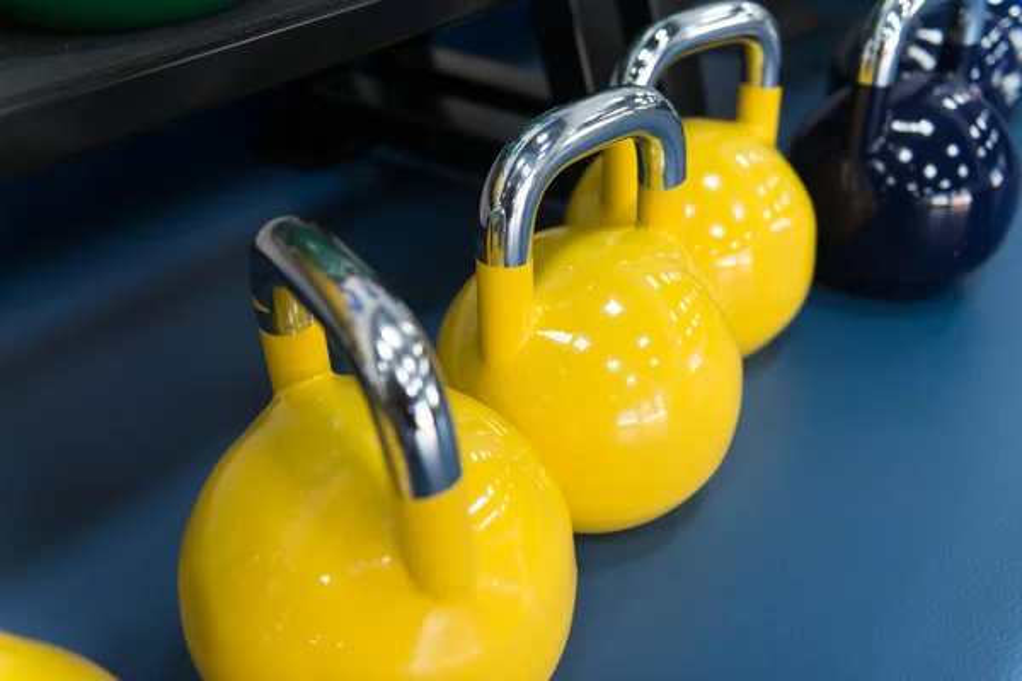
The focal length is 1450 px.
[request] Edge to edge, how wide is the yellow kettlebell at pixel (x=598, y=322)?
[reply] 7.1 inches
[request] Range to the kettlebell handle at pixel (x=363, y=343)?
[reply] 28.4 inches
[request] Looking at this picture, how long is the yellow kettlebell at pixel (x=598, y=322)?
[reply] 10.8 inches
